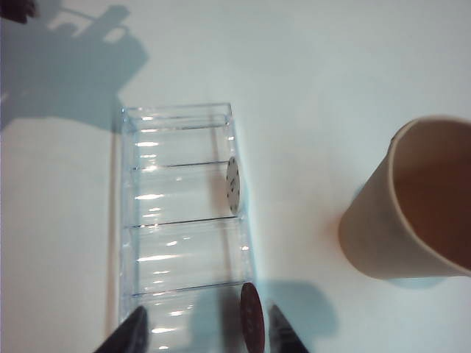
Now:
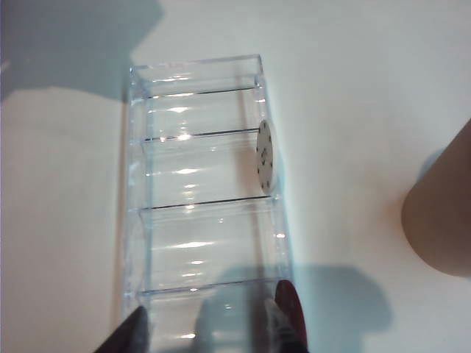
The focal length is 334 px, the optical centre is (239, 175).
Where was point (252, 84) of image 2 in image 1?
[223, 123]
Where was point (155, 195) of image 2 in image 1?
[141, 215]
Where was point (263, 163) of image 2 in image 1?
[232, 190]
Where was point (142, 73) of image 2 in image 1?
[132, 113]
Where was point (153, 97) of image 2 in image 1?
[139, 131]
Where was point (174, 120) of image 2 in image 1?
[157, 152]
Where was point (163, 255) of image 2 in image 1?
[148, 265]
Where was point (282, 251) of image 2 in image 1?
[247, 260]
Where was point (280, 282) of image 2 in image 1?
[244, 284]
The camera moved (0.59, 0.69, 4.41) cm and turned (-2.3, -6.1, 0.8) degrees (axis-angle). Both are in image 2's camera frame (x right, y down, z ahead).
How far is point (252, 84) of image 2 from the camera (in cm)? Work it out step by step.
In image 1: (223, 123)
Lens distortion: small
Without the rotation = (223, 123) rotated by (2.3, 6.1, -0.8) degrees = (258, 109)
Parallax in y = 109 - 84 = 25 px
Pixels from centre = 109 - 175 = -66 px
Depth = (focal length * move down - pixels from centre * move ahead) / parallax = (334 * 0.69 - (-66) * 4.41) / 25 = (230.46 - (-291.06)) / 25 = 521.52 / 25 = 20.9 cm
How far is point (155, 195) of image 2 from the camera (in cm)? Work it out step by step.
In image 1: (141, 215)
Lens distortion: small
Without the rotation = (141, 215) rotated by (2.3, 6.1, -0.8) degrees = (179, 202)
Parallax in x = 179 - 155 = 24 px
Pixels from centre = 179 - 239 = -60 px
Depth = (focal length * move right - pixels from centre * move ahead) / parallax = (334 * 0.59 - (-60) * 4.41) / 24 = (197.06 - (-264.6)) / 24 = 461.66 / 24 = 19.2 cm
